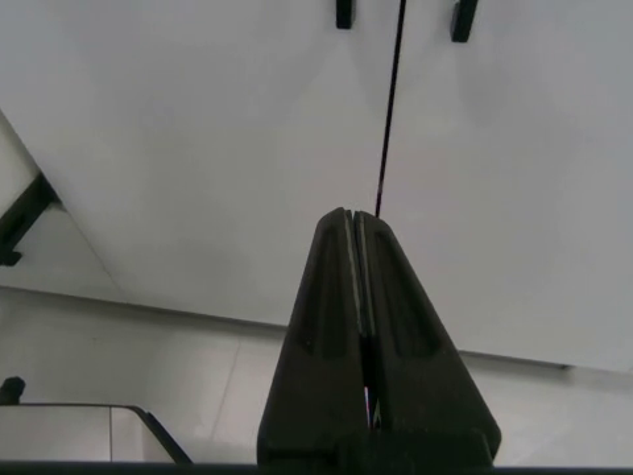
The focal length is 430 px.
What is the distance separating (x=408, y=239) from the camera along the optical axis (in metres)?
0.472

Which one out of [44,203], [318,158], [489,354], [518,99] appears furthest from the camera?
[489,354]

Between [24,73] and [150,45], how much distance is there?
0.426 ft

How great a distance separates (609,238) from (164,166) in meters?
0.456

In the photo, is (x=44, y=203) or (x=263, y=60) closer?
(x=263, y=60)

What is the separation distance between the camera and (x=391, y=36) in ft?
1.010

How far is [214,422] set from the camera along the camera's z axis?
2.098ft

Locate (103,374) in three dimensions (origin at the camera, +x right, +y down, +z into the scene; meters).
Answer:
(-0.340, 0.219, 0.689)

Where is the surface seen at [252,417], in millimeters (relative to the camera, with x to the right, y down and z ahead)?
(-95, 269, 643)

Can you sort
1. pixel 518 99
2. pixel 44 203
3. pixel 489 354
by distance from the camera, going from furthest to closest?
1. pixel 489 354
2. pixel 44 203
3. pixel 518 99

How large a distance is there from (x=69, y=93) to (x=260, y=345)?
1.532ft

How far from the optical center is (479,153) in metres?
0.375

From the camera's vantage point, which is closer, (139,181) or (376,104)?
(376,104)

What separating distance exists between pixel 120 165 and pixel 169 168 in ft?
0.177

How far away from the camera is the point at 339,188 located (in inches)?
16.90

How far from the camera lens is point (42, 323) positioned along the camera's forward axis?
744 mm

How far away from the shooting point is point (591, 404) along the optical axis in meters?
0.644

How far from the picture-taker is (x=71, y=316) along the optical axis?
2.465 feet

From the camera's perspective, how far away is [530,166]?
377mm

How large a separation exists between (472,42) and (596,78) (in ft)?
0.316

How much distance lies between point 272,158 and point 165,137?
10.3cm

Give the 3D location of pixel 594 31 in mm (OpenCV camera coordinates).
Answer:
(188, -140, 287)

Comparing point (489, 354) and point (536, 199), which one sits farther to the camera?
point (489, 354)
